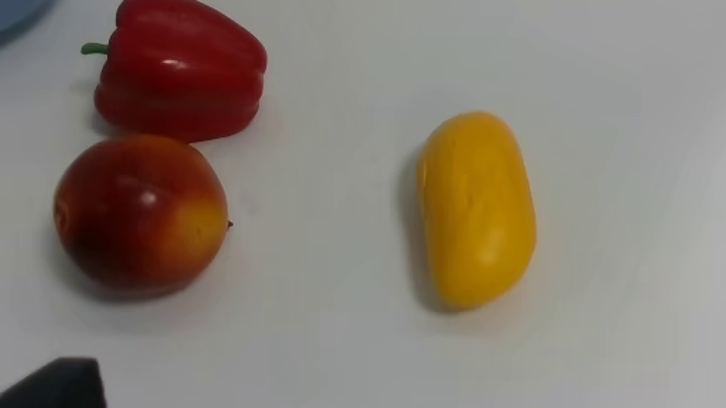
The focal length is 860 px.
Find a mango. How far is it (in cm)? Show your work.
Pixel: (476, 208)
Edge pixels: (421, 216), (532, 202)
Size in pixels = √((532 − 421)² + (216 − 202)²) = 112 px
Physical size ≈ 5.8 cm
Distance = focal length × physical size ÷ size in pixels = 860 × 5.8 ÷ 112 = 44.5 cm
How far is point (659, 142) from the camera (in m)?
0.53
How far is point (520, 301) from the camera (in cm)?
45.1
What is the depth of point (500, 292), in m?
0.43
